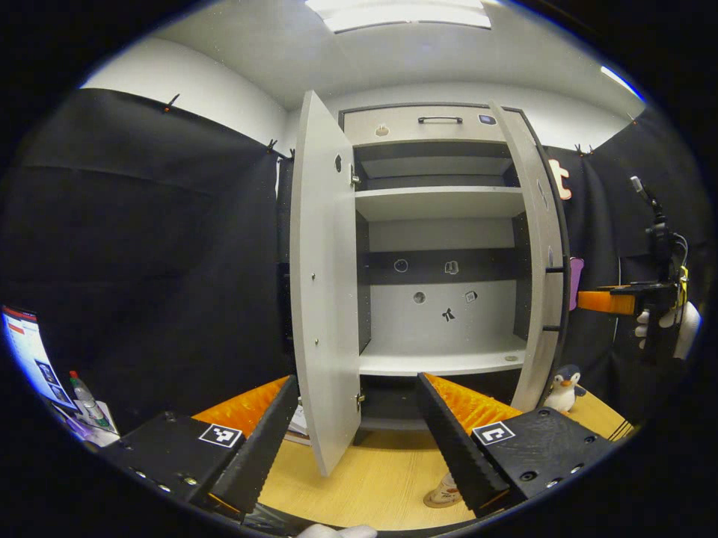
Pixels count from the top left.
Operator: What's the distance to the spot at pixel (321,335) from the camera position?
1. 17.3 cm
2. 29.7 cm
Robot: 2
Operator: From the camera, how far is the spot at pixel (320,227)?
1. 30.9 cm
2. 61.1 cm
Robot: 1
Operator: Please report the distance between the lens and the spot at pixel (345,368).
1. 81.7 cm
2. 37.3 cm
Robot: 2
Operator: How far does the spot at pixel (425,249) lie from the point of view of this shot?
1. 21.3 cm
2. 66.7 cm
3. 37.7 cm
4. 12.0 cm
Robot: 2
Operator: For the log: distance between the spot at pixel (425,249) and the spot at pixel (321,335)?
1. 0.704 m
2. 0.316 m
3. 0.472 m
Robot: 3
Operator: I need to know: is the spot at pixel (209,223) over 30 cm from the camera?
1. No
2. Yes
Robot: 2
